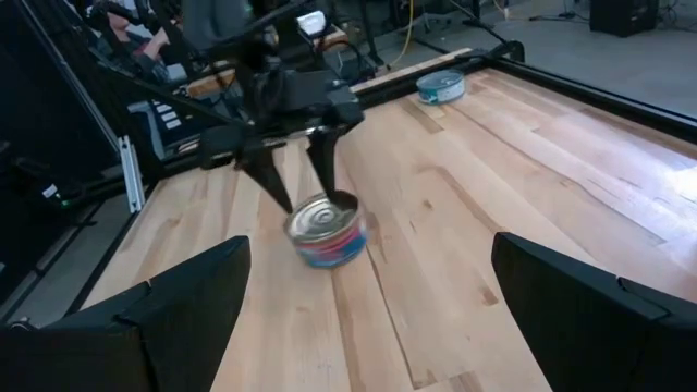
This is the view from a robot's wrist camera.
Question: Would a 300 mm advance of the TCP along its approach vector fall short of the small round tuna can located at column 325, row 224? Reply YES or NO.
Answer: NO

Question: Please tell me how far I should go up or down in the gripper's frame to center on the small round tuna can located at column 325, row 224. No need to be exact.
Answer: down 10 cm

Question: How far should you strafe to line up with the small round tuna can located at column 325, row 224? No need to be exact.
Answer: left 3 cm

